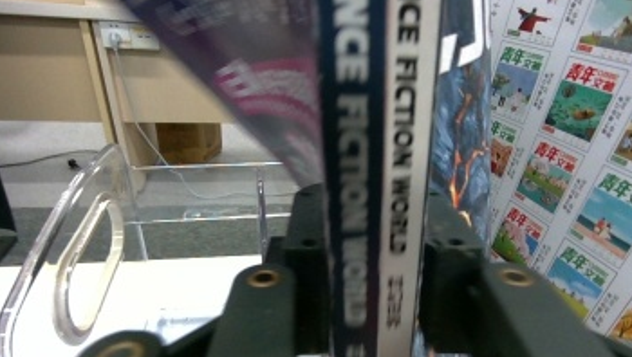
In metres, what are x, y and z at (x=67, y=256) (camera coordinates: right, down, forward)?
(-0.096, 0.031, 0.155)

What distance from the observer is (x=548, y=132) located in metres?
0.172

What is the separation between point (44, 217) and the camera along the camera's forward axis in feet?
4.877

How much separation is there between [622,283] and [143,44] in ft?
4.806

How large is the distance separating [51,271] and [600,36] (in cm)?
22.8

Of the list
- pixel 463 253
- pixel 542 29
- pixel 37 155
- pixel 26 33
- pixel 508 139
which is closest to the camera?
pixel 463 253

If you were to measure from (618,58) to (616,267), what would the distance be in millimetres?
82

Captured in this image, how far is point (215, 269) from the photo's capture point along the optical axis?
34.2 cm

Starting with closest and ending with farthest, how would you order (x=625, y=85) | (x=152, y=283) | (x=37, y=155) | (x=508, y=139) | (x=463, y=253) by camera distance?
1. (x=463, y=253)
2. (x=625, y=85)
3. (x=508, y=139)
4. (x=152, y=283)
5. (x=37, y=155)

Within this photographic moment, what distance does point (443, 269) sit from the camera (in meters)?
0.076

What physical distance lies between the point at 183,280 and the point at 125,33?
1243 millimetres

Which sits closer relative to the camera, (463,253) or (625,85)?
(463,253)

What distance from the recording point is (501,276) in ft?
0.229

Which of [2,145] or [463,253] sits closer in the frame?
[463,253]

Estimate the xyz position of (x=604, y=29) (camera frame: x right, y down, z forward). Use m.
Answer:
(0.112, -0.058, 0.147)

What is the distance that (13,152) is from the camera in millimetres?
1905

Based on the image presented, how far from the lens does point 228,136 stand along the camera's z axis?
223.3 cm

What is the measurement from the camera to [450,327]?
0.261 ft

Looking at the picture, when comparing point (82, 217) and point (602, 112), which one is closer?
point (602, 112)

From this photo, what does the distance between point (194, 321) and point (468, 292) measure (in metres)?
0.262

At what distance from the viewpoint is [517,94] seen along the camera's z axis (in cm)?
18.2

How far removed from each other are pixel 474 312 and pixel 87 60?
156.4 centimetres

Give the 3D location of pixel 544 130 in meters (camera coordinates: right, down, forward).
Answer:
(0.104, -0.022, 0.174)
